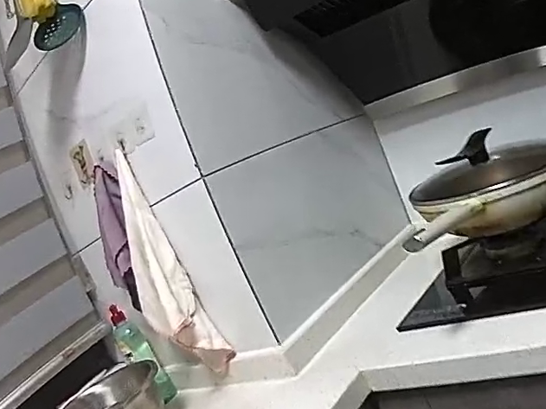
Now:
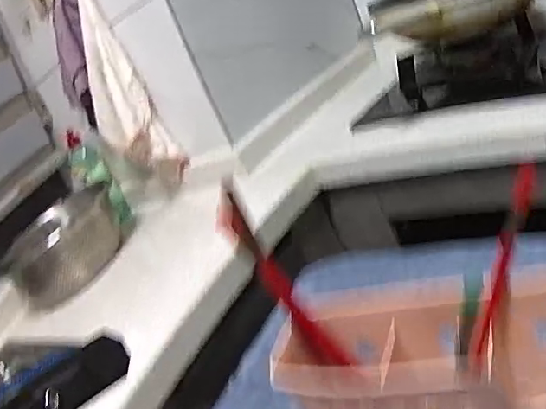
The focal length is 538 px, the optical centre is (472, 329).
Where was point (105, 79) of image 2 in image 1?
[147, 263]
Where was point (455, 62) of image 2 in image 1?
[500, 253]
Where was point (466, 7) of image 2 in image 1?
[509, 198]
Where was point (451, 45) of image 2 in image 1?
[495, 236]
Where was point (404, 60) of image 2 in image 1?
[448, 251]
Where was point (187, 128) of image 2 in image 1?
[231, 319]
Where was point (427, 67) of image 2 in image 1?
[472, 259]
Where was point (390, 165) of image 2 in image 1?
[440, 373]
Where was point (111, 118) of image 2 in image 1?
[154, 304]
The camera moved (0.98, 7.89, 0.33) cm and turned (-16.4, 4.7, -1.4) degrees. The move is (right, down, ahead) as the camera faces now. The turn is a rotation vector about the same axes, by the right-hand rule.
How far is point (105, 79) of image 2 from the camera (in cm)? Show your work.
In image 1: (147, 263)
Lens distortion: too large to triangulate
Estimated depth: about 66.4 cm
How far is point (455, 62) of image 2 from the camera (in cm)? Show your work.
In image 1: (500, 253)
Lens distortion: too large to triangulate
Estimated depth: about 88.3 cm
